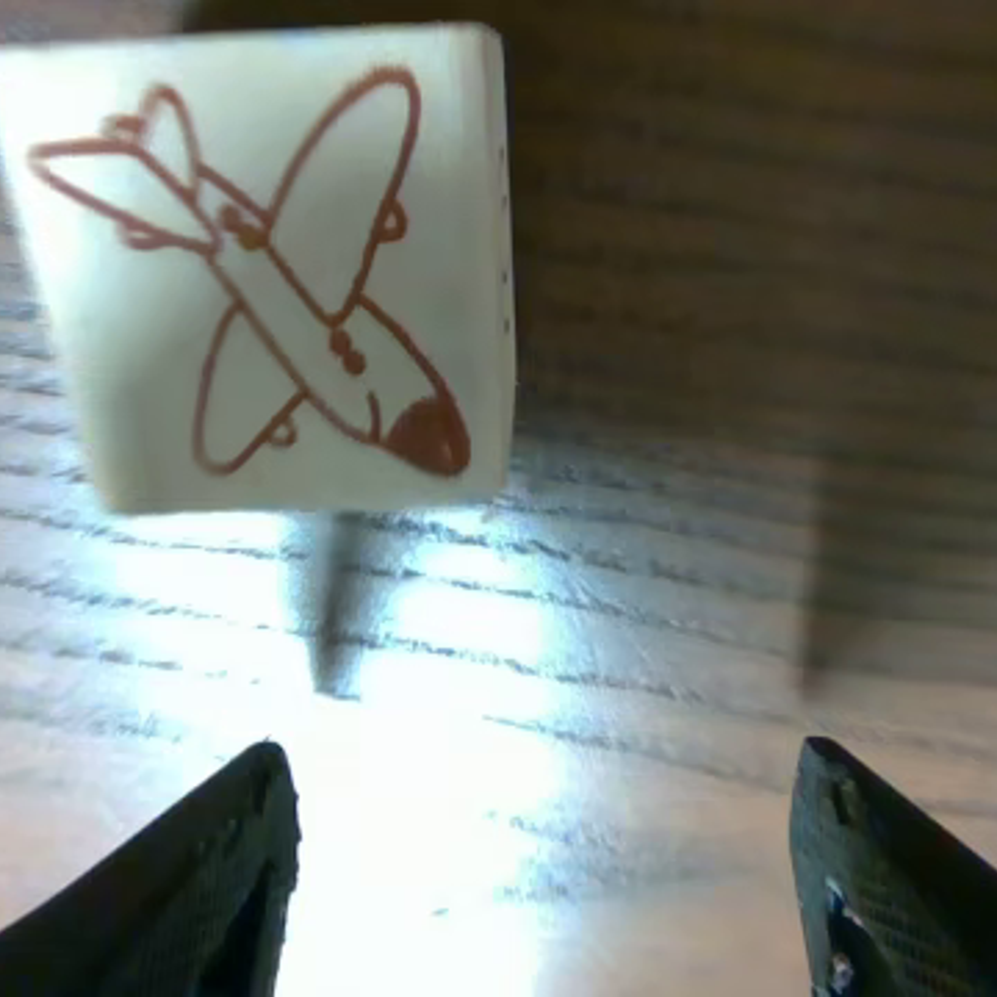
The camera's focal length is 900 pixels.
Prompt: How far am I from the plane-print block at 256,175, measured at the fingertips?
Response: Something like 70 mm.

